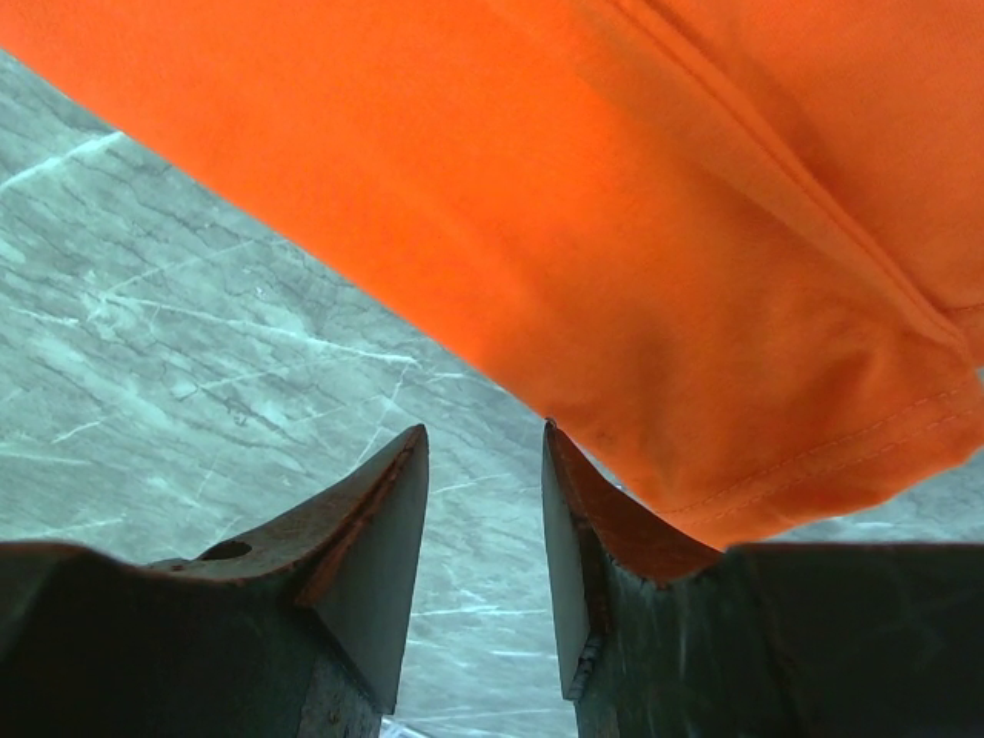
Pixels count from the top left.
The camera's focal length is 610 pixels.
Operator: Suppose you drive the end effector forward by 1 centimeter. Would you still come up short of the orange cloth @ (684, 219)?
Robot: yes
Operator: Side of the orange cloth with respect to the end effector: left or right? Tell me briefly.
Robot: My answer: right.
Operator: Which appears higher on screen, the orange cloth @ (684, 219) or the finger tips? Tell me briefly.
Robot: In the frame, the orange cloth @ (684, 219) appears higher than the finger tips.
